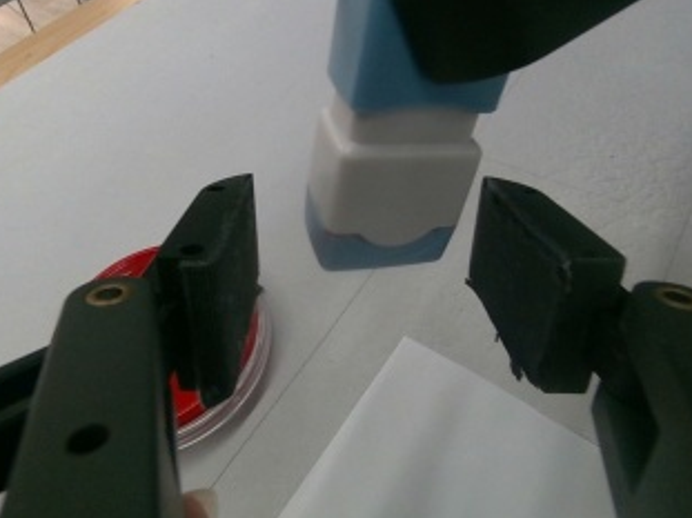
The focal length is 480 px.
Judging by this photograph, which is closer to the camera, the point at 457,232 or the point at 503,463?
the point at 503,463

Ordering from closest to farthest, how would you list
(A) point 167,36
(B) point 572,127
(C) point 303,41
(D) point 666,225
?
(D) point 666,225 < (B) point 572,127 < (C) point 303,41 < (A) point 167,36

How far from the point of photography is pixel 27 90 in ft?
1.010

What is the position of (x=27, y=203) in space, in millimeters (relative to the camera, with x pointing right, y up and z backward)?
(-162, 28, -241)

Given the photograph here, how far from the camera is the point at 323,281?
7.54 inches

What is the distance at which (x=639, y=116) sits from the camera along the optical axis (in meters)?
0.229

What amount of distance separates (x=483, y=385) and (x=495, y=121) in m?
0.137

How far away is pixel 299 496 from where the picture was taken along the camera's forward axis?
5.70 inches

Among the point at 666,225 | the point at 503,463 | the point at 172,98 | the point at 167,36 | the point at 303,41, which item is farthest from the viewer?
the point at 167,36

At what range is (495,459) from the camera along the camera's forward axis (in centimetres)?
14.6

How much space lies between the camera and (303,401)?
16.3 cm

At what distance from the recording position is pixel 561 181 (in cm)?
21.0

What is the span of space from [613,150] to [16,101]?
0.345m

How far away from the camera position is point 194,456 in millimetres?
155

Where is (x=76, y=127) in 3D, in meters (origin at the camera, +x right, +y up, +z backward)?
(-0.157, 0.077, -0.276)

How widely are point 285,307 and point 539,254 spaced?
0.388 feet

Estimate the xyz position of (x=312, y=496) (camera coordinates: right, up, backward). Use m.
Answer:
(-0.010, -0.072, -0.144)

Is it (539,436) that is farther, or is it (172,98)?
(172,98)

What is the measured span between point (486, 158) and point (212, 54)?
19.2 centimetres

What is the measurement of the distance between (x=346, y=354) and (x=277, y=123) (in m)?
0.141

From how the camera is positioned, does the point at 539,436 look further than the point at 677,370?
Yes

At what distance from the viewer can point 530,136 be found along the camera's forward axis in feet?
0.750

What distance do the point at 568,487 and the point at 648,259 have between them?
0.092m
